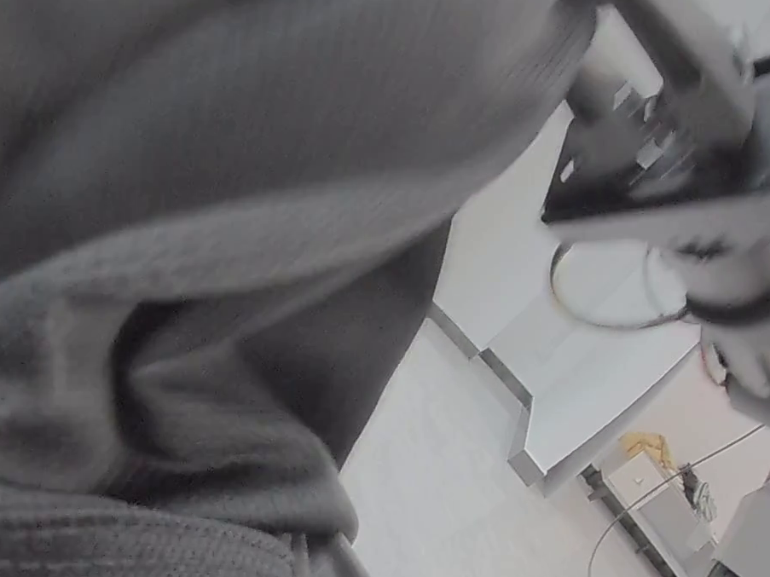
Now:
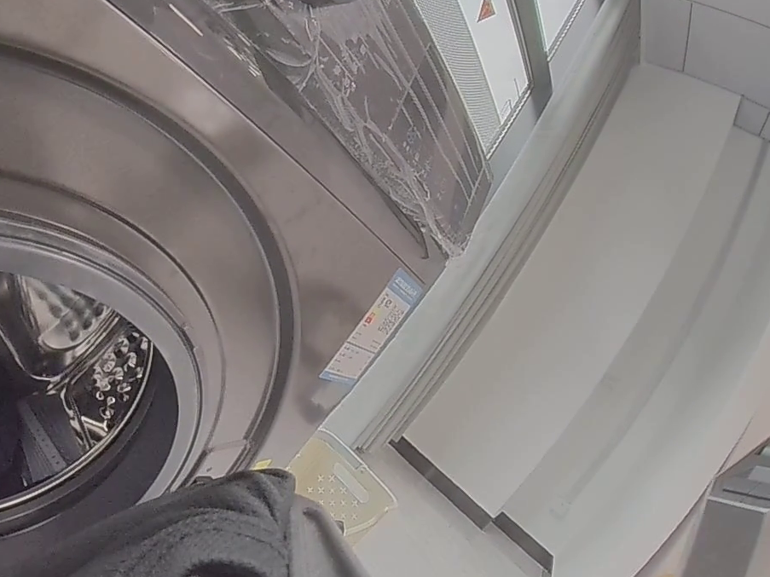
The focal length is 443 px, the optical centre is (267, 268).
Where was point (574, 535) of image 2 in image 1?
[554, 378]
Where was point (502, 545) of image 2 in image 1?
[486, 379]
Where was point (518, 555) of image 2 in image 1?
[501, 390]
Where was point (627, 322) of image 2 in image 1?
hidden
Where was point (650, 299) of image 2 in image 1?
hidden
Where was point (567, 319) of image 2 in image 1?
hidden
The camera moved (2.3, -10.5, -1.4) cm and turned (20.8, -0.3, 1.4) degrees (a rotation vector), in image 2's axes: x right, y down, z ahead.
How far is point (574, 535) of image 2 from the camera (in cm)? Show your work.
Match in image 1: (554, 378)
Lens distortion: too large to triangulate
Depth ~ 183.0 cm
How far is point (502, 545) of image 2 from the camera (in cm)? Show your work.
Match in image 1: (486, 379)
Lens distortion: too large to triangulate
Depth ~ 187.7 cm
